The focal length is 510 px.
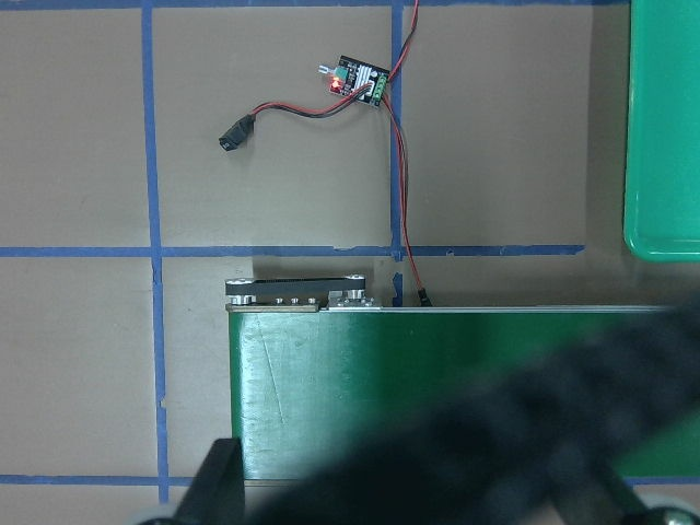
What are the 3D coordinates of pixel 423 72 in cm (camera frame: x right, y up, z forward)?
(6.8, 18.6, 49.1)

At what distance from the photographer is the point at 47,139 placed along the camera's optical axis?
0.50 metres

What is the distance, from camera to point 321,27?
48.8 centimetres

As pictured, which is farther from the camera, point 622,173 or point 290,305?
point 622,173

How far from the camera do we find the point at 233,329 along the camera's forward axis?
17.37 inches

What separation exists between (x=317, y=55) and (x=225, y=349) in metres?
0.30

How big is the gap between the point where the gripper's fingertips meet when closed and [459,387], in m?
0.30

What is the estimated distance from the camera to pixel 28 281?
1.678 ft

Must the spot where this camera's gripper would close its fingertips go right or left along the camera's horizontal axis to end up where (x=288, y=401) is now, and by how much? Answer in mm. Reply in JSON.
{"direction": "left", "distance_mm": 69}

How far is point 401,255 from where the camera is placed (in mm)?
504

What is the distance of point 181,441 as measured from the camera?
1.715 feet

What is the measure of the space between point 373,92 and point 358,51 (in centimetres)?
4.5

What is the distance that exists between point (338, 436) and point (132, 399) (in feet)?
0.74

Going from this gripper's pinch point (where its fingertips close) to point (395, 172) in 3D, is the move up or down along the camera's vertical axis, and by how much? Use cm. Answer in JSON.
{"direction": "up", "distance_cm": 14.8}

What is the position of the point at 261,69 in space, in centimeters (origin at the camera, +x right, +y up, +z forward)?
(-8.8, 18.9, 49.2)

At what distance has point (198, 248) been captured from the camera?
0.51 metres

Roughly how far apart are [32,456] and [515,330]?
1.651 ft

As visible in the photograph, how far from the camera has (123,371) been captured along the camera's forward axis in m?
0.52

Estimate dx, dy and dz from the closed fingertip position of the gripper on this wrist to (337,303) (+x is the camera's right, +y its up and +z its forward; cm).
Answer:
(-2.6, 2.3, 29.5)

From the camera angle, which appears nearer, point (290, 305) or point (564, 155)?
point (290, 305)

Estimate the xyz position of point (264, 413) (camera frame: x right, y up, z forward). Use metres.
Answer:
(-0.078, -0.131, 0.446)

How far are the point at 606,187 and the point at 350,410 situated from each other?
0.33 meters

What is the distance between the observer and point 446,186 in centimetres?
49.9

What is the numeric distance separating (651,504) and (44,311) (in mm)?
654

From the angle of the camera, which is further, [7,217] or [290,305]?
[7,217]
